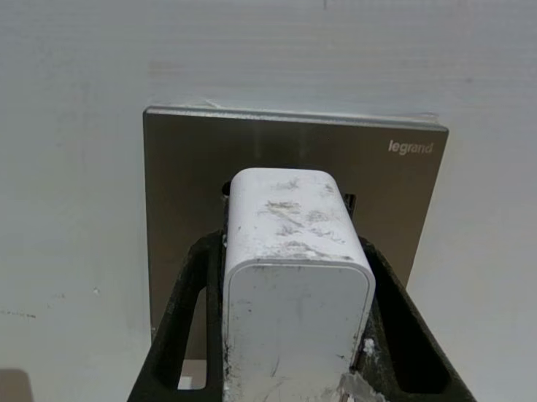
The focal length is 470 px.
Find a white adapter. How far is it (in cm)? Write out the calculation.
Location: (295, 305)
Edges: (222, 310), (368, 315)
Apparent size = sqrt((368 - 222)**2 + (315 - 310)**2) = 146 px
True size ~ 3.0 cm
Distance = focal length * true size / apparent size = 470 * 3.0 / 146 = 9.7 cm
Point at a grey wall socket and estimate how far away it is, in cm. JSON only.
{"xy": [182, 168], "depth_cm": 13.6}
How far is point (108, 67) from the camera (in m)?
0.130
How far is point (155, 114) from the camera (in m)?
0.128
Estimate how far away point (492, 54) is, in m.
0.129
